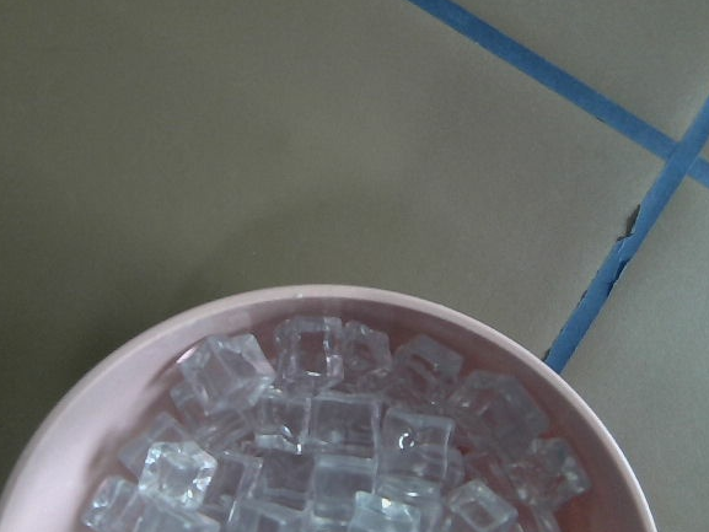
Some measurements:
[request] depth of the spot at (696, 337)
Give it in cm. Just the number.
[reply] 26.4
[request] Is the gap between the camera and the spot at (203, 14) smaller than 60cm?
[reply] yes
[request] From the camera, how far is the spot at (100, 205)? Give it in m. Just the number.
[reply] 0.259
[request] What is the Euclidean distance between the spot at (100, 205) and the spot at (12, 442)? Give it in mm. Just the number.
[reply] 118
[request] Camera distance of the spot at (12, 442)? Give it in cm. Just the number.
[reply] 26.0
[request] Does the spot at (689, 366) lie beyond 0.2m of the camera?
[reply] yes
